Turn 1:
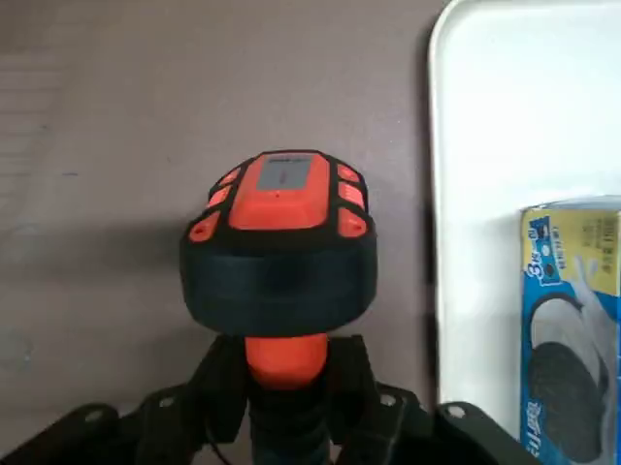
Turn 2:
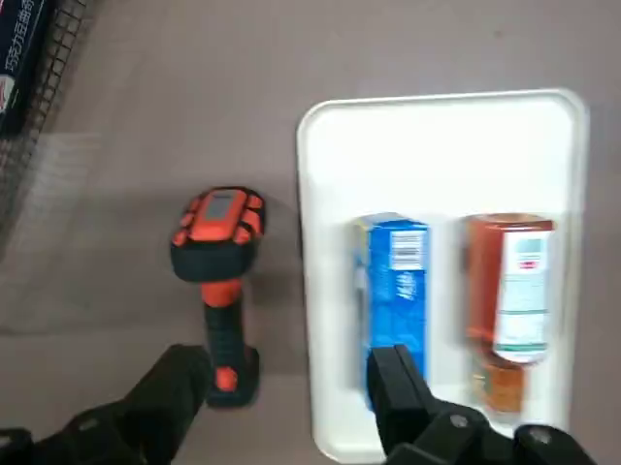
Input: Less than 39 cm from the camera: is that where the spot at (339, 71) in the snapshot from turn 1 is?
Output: Yes.
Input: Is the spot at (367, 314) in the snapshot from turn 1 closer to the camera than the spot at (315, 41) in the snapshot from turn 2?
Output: Yes.
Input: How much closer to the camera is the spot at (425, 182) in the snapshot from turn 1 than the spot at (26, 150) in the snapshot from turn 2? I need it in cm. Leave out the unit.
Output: 16.3
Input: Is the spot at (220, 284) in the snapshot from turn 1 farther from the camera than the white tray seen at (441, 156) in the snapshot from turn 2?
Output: No.
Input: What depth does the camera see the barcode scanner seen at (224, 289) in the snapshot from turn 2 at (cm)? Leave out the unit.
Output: 31.1
